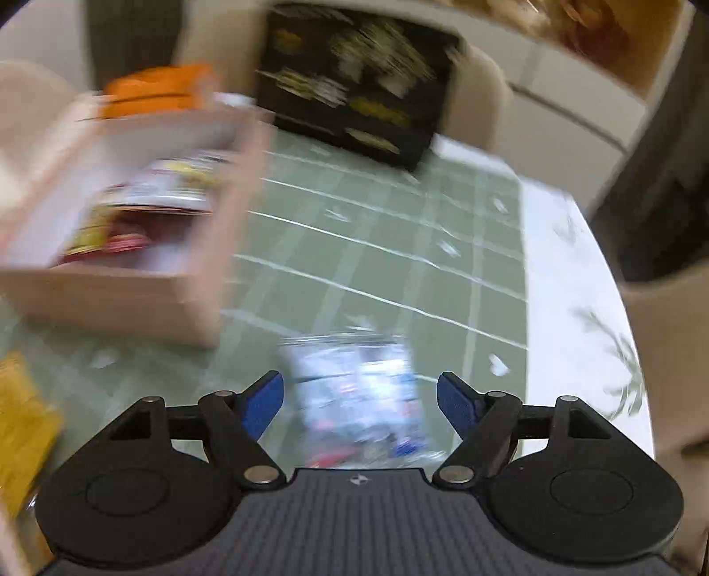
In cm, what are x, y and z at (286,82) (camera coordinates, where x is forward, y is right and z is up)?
(30.6, -8.3, 24.4)

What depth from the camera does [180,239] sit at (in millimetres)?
224

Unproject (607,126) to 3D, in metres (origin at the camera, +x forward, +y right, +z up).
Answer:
(0.724, 0.784, 0.556)

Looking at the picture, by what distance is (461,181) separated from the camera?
33.9 cm

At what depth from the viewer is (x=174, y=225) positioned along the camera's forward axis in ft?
0.756

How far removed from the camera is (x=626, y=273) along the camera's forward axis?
1511mm

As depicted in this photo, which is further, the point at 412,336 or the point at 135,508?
the point at 412,336

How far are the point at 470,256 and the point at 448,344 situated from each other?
9.3cm

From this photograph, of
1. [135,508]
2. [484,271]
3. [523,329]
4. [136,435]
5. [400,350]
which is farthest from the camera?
[484,271]

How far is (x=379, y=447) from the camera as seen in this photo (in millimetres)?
175

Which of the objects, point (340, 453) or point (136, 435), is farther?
point (340, 453)

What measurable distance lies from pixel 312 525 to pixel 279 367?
0.513 ft

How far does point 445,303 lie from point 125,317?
0.718 ft

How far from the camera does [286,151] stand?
33.2 cm

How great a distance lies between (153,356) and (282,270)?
0.112 m

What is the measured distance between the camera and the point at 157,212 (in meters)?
0.222

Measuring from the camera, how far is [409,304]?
236 mm

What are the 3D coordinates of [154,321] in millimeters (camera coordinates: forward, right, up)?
(168, -121, -12)

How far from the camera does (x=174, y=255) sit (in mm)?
216

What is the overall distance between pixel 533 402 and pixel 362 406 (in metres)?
0.122

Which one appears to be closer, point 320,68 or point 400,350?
point 400,350

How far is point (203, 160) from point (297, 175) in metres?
0.096

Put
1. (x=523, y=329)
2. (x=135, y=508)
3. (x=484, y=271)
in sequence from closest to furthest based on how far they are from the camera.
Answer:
(x=135, y=508) < (x=523, y=329) < (x=484, y=271)
